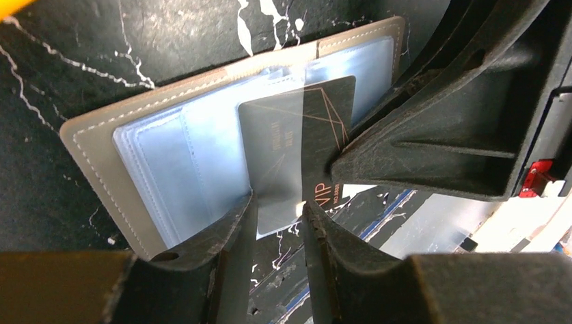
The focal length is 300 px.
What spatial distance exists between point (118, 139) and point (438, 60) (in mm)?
141

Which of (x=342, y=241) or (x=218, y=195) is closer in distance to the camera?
(x=342, y=241)

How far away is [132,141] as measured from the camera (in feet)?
0.331

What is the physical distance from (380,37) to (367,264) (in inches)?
4.99

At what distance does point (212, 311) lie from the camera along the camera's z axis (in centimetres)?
6.3

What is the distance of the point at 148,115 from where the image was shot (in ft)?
0.333

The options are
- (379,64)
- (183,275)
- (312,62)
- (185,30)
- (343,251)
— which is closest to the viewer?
(183,275)

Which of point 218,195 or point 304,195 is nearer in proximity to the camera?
point 218,195

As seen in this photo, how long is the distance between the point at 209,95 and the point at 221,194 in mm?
47

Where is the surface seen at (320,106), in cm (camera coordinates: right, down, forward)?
(1.6, -2.6, 13.7)

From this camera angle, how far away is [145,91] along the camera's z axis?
0.331 feet

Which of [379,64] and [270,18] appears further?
[379,64]

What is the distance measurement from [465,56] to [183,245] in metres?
0.126

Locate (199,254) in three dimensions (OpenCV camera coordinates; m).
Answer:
(-0.022, 0.024, 0.075)

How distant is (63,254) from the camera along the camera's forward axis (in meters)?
0.033

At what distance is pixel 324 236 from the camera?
0.091 m

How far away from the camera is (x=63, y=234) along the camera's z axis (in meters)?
0.107

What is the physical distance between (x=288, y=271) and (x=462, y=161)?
149 millimetres

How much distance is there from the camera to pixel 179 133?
0.109 metres

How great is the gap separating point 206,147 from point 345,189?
8.8 centimetres

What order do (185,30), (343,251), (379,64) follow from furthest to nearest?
(379,64)
(185,30)
(343,251)

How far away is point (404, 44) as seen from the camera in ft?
0.584

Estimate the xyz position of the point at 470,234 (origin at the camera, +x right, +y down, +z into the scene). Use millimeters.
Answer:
(434, 170, 693)
